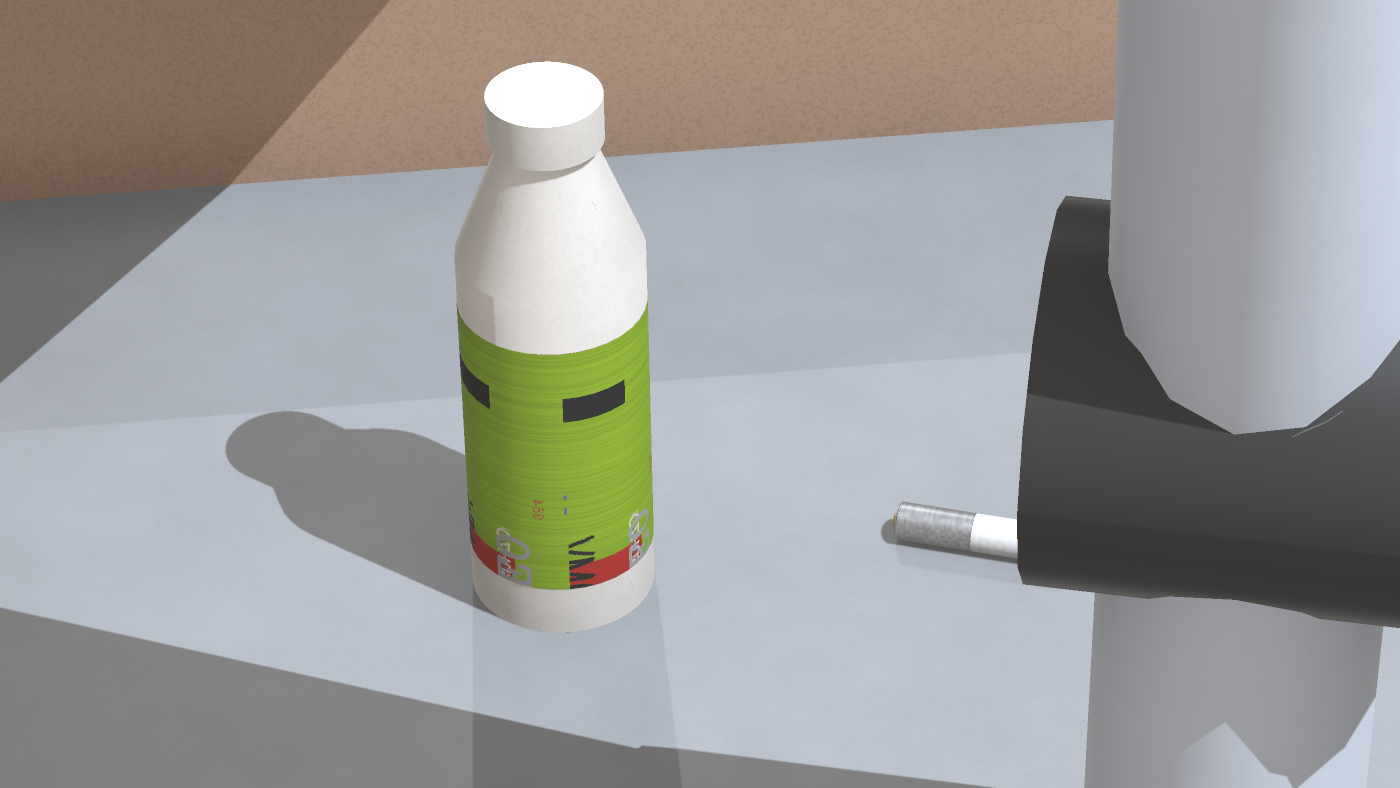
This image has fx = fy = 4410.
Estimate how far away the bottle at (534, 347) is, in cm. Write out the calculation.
Actual size ~ 4.9 cm
Endpoints: (459, 351), (648, 342)
Size in the image = sqrt((648 - 459)**2 + (351 - 342)**2) = 189 px
Distance = focal length * actual size / size in the image = 4410 * 4.9 / 189 = 114.3 cm
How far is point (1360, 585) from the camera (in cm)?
91.0
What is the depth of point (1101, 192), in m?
1.340
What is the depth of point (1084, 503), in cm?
90.9
